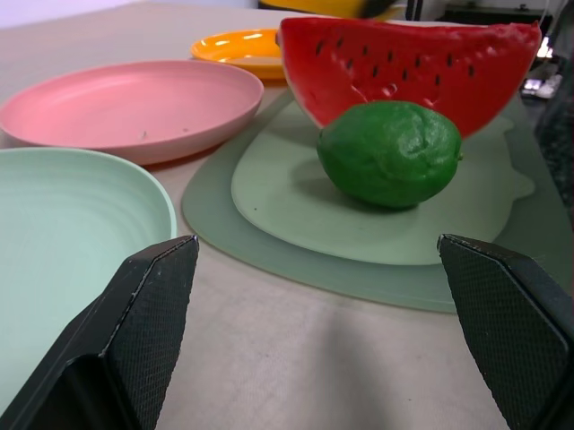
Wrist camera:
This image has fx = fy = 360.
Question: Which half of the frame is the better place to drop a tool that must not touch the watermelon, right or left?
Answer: left

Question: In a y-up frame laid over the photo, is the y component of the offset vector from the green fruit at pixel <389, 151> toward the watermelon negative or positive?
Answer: positive

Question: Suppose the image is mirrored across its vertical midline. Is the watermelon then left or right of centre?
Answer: left

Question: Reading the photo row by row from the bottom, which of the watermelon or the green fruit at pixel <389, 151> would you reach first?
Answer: the green fruit

